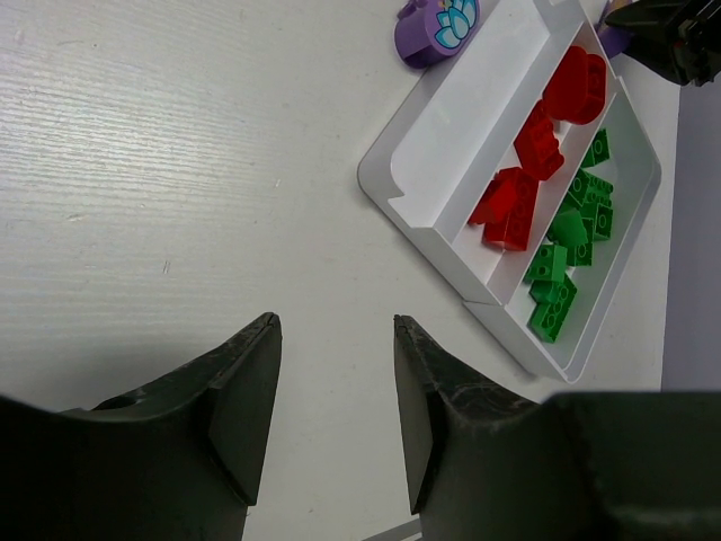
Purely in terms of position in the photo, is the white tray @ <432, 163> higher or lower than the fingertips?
higher

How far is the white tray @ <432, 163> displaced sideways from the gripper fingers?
right: 6.5cm

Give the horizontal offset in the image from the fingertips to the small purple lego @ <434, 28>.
right: 5.9cm

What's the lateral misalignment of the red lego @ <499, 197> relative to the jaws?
right: 11.8cm

